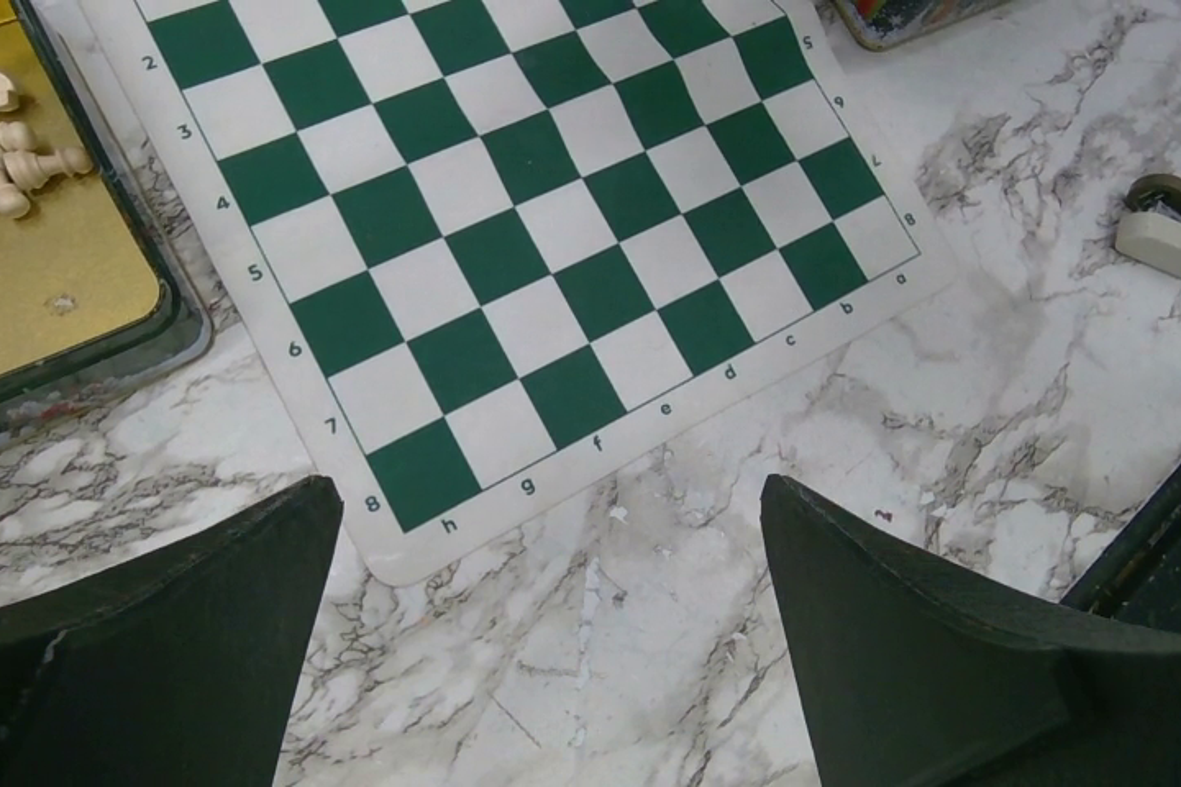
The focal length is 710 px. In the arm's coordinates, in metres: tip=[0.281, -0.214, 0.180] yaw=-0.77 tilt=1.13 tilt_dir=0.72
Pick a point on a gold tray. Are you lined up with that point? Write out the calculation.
Gold tray: at (4, 294)
Spot straight below the gripper: (494, 539)
Error right in the picture ≈ -0.201 m
Error up in the picture ≈ 0.094 m
Picture right, in the arm's axes = (cos(yaw), sin(yaw)) = (cos(-0.77), sin(-0.77)) = (0.718, -0.696)
Picture up, in the arm's axes = (-sin(yaw), cos(yaw)) = (0.696, 0.718)
Move = error right * picture right + error up * picture up = -0.201 * (0.718, -0.696) + 0.094 * (0.696, 0.718) = (-0.079, 0.207) m
Goal = tip + move = (0.281, -0.214) + (-0.079, 0.207) = (0.202, -0.007) m
Length of the move = sqrt((-0.079)^2 + 0.207^2) = 0.222 m
Lined up (within 0.02 m)? 0.222 >= 0.02, so no
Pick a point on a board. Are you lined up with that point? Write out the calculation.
Board: at (558, 212)
Spot straight below the gripper: (494, 539)
Error right in the picture ≈ 0.025 m
Error up in the picture ≈ 0.152 m
Picture right, in the arm's axes = (cos(yaw), sin(yaw)) = (cos(-0.77), sin(-0.77)) = (0.718, -0.696)
Picture up, in the arm's axes = (-sin(yaw), cos(yaw)) = (0.696, 0.718)
Move = error right * picture right + error up * picture up = 0.025 * (0.718, -0.696) + 0.152 * (0.696, 0.718) = (0.124, 0.092) m
Goal = tip + move = (0.281, -0.214) + (0.124, 0.092) = (0.405, -0.122) m
Length of the move = sqrt(0.124^2 + 0.092^2) = 0.154 m
Lined up (within 0.02 m)? 0.154 >= 0.02, so no
